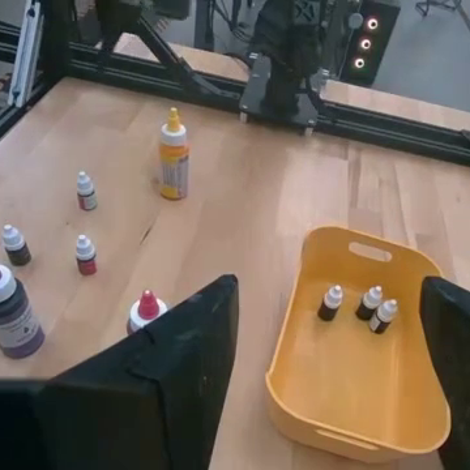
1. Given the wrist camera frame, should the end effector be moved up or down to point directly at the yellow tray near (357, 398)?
Down.
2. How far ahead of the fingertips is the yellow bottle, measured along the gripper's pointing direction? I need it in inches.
15.3 inches.
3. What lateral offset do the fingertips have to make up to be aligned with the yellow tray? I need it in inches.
Right by 2.3 inches.
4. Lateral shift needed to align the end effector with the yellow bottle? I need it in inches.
Left by 5.4 inches.
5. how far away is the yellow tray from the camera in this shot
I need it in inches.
15.7 inches.
